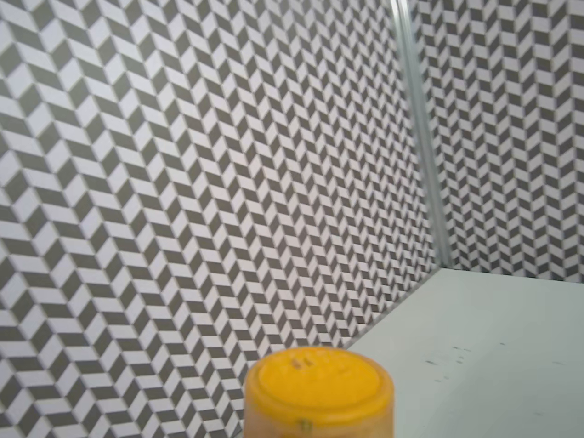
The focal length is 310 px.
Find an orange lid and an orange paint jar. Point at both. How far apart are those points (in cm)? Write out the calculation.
Orange lid: at (316, 378), depth ~ 6.4 cm
Orange paint jar: at (319, 435), depth ~ 5.6 cm
Difference across the image ~ 0.6 cm
Depth difference = 6.4 - 5.6 = 0.8 cm
Straight-line distance = sqrt(difference across the image**2 + depth difference**2) = sqrt(0.6**2 + 0.8**2) = 1.0 cm
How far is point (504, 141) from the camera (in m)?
0.608
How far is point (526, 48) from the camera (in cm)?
52.7
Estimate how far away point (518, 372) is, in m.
0.434
